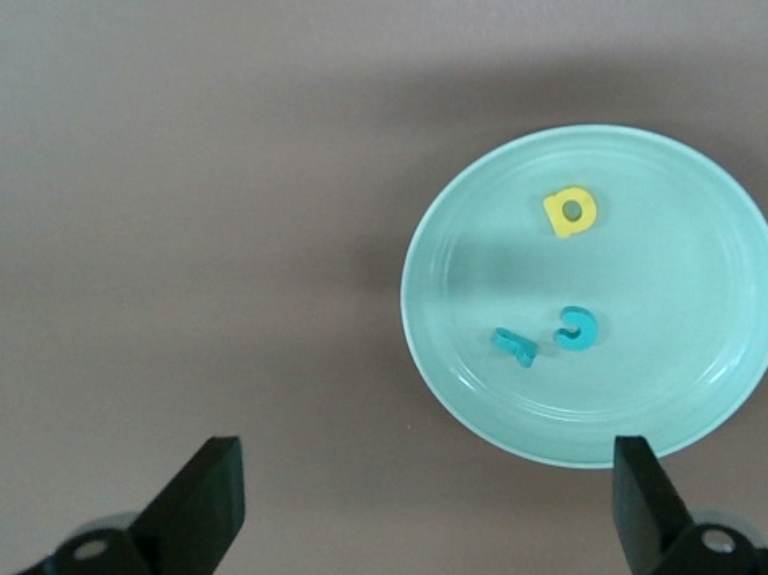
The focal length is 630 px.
Say whether the green plate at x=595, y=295 is left of the gripper.
[A] No
[B] Yes
A
how far forward along the approach axis is the green plate relative to the finger tips
[A] 33 cm
[B] 19 cm
B
